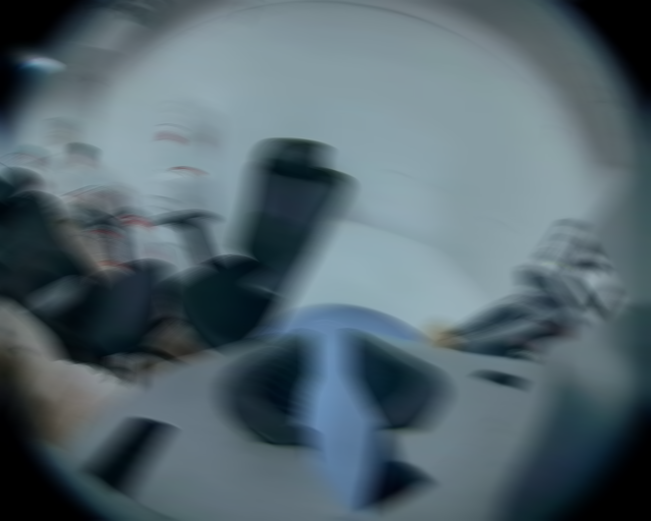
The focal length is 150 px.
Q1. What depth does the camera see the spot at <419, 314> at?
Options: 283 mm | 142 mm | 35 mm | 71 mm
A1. 283 mm

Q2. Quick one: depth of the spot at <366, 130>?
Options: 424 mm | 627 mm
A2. 627 mm

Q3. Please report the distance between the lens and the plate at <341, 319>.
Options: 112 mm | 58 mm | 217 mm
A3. 217 mm

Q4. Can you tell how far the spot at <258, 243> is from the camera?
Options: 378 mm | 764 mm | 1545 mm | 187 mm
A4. 764 mm

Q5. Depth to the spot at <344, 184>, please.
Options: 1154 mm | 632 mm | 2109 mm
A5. 632 mm

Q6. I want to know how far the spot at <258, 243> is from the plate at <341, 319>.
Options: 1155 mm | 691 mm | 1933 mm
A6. 691 mm

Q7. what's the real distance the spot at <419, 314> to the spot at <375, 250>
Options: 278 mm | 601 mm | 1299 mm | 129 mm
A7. 278 mm

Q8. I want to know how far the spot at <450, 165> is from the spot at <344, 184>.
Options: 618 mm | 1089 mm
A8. 618 mm

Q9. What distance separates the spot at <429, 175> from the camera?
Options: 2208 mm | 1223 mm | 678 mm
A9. 678 mm

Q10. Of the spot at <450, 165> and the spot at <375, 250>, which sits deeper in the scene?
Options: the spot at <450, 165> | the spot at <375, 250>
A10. the spot at <450, 165>

